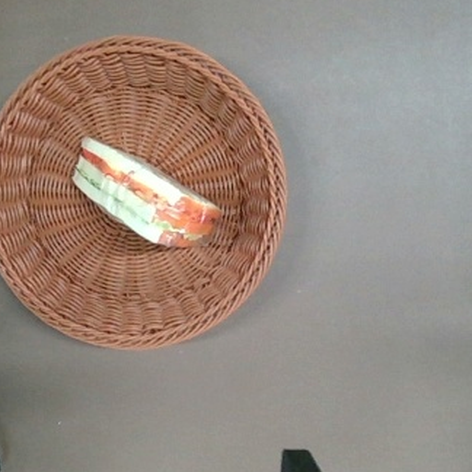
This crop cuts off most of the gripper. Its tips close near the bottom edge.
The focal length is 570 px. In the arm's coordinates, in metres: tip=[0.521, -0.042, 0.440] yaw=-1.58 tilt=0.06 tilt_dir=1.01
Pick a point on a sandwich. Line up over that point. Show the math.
Sandwich: pixel (143, 194)
Spot straight below the gripper: (169, 273)
Gap right in the image ≈ -0.019 m
Gap up in the image ≈ 0.080 m
Image right, in the arm's axes = (cos(yaw), sin(yaw)) = (cos(-1.58), sin(-1.58)) = (-0.009, -1.000)
Image up, in the arm's axes = (-sin(yaw), cos(yaw)) = (1.000, -0.009)
Move = gap right · image right + gap up · image up = -0.019 · (-0.009, -1.000) + 0.080 · (1.000, -0.009) = (0.080, 0.018) m
Goal = tip + move = (0.521, -0.042) + (0.080, 0.018) = (0.601, -0.024) m
Length of the move = √(0.080² + 0.018²) = 0.082 m
Lined up already (within 0.02 m)? 0.082 ≥ 0.02, so no
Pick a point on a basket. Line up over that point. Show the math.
Basket: pixel (56, 255)
Spot straight below the gripper: (169, 273)
Gap right in the image ≈ -0.118 m
Gap up in the image ≈ 0.019 m
Image right, in the arm's axes = (cos(yaw), sin(yaw)) = (cos(-1.58), sin(-1.58)) = (-0.009, -1.000)
Image up, in the arm's axes = (-sin(yaw), cos(yaw)) = (1.000, -0.009)
Move = gap right · image right + gap up · image up = -0.118 · (-0.009, -1.000) + 0.019 · (1.000, -0.009) = (0.020, 0.118) m
Goal = tip + move = (0.521, -0.042) + (0.020, 0.118) = (0.541, 0.076) m
Length of the move = √(0.020² + 0.118²) = 0.120 m
Lined up already (within 0.02 m)? 0.120 ≥ 0.02, so no
